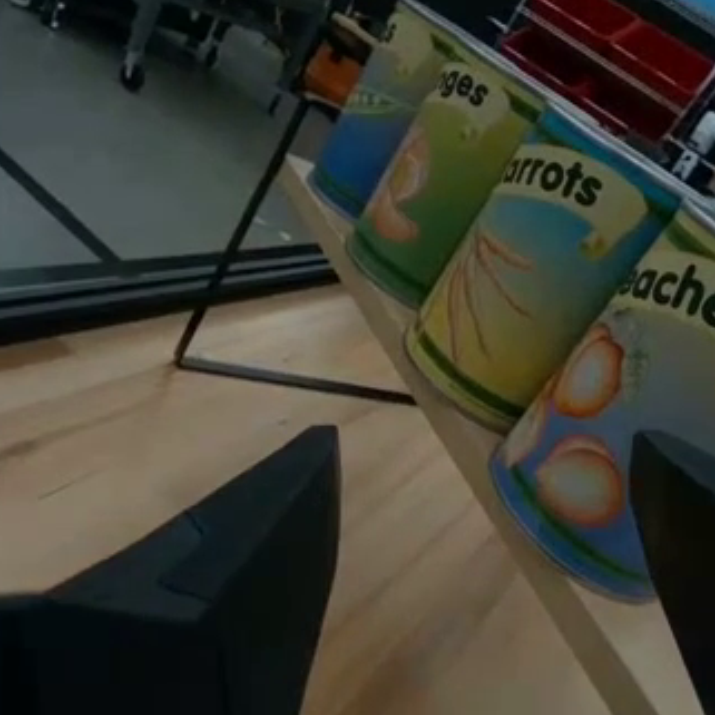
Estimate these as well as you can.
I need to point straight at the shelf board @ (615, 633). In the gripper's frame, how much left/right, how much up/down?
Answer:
Move the gripper 3.8 cm right and 8.4 cm down.
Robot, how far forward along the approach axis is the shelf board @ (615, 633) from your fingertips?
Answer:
5.9 cm in the pointing direction.
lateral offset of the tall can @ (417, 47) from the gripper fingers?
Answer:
About 1.9 cm left, I think.
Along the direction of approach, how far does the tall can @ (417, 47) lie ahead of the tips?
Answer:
The tall can @ (417, 47): 25.4 cm.
